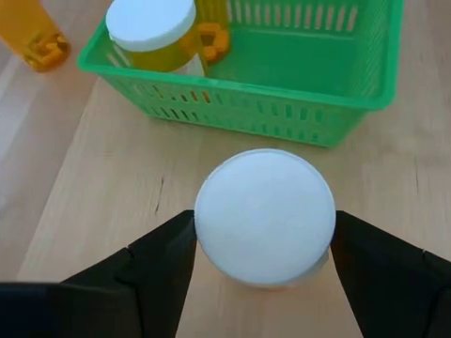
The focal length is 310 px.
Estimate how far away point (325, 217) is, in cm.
9.4
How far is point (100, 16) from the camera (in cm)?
26.6
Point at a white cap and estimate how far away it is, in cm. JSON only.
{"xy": [209, 221], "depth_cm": 9.8}
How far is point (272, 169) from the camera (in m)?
0.102
